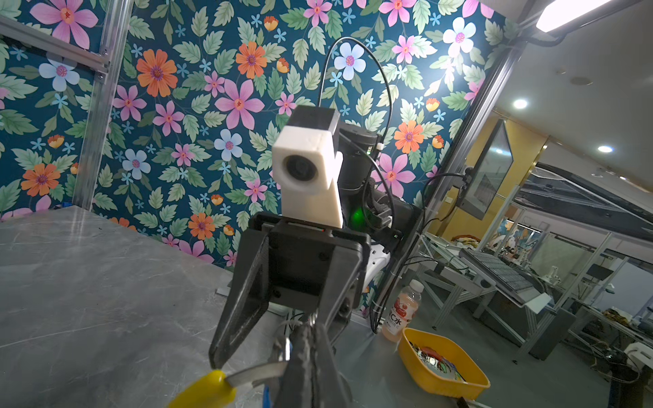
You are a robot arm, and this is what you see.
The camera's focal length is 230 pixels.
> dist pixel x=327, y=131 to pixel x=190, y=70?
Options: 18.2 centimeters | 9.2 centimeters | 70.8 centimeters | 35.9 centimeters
70.8 centimeters
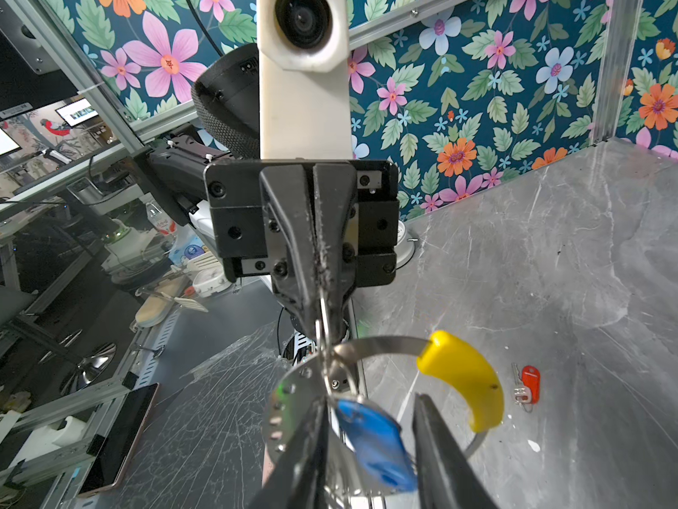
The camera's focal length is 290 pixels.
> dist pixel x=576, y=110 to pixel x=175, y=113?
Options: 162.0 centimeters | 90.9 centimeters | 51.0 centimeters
90.9 centimeters
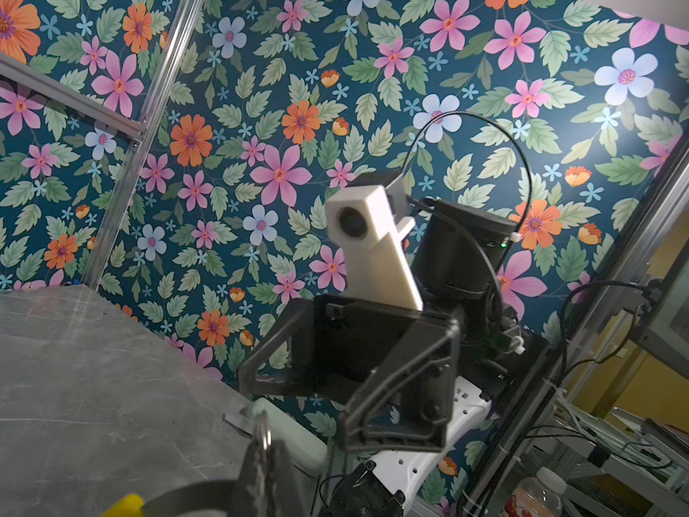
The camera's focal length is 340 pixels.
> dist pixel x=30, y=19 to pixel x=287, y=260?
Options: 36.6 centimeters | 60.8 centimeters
60.8 centimeters
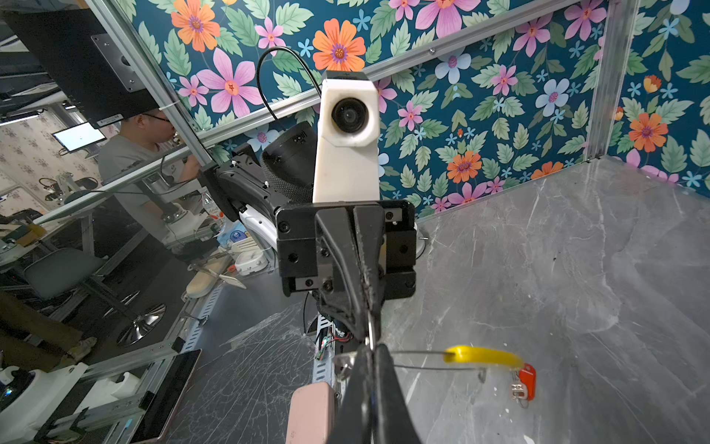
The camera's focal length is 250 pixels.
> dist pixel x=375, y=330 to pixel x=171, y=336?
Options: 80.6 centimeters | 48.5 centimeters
80.6 centimeters
